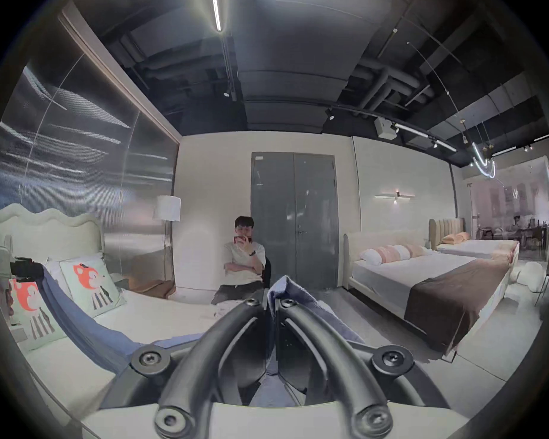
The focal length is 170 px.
The range from the camera to the surface at <195, 126> is 2.69m.
From the surface at <298, 281> to the surface at <306, 156> it is 2.10m.
The segment joining the surface at <273, 136> and the surface at <317, 269> has a length of 2.40m.
Relative to the camera, the surface at <226, 163> sits at a depth of 2.67m.
The vector from the surface at <195, 126> to the surface at <226, 163> has a length of 1.10m.
The z-distance from the camera to the surface at <317, 269> is 2.67m.
The surface at <306, 156> appears at a camera distance of 2.75m.
